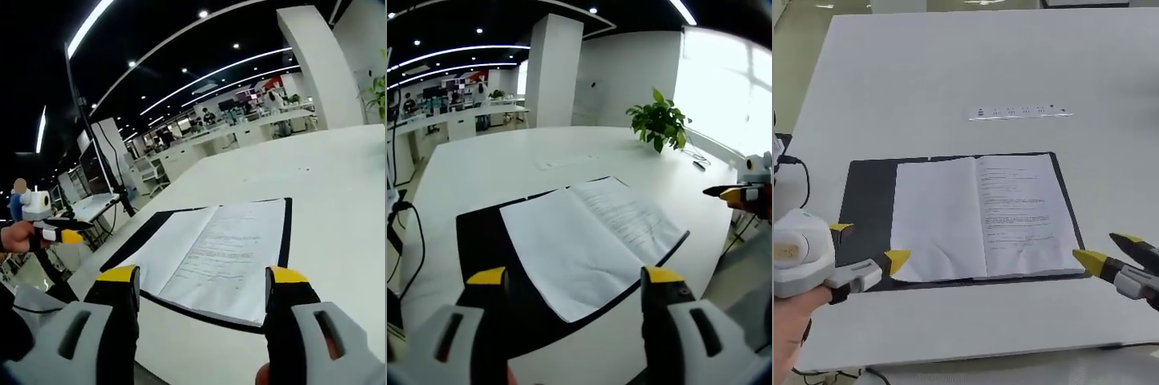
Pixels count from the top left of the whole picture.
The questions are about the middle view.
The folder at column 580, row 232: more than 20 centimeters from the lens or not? yep
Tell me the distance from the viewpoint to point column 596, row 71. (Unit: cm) Approximately 280.8 centimeters.
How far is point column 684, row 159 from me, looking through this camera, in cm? It's about 98.2 centimeters away.
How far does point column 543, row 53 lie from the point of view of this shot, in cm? Close to 200.8 centimeters.
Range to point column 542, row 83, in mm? Somewhere near 2318 millimeters.
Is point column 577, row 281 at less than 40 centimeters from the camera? yep
